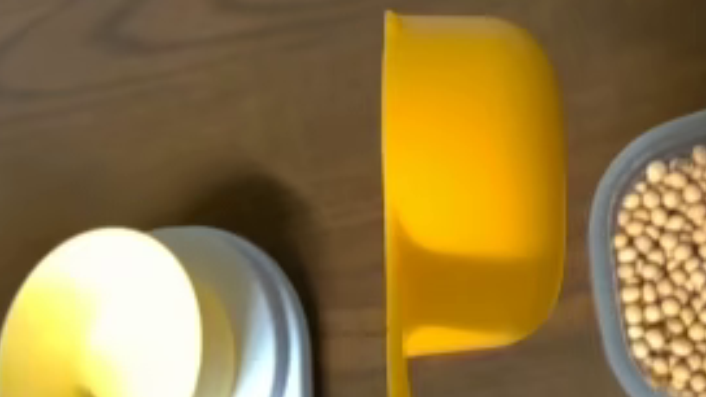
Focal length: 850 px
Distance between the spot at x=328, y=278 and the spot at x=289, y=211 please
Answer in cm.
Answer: about 4.7 cm
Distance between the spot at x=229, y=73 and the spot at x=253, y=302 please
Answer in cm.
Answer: about 16.2 cm
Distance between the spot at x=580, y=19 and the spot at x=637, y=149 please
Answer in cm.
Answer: about 13.3 cm
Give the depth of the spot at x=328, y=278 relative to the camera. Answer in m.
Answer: about 0.435 m
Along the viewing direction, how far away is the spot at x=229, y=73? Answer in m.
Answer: about 0.509 m
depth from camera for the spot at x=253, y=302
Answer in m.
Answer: about 0.405 m
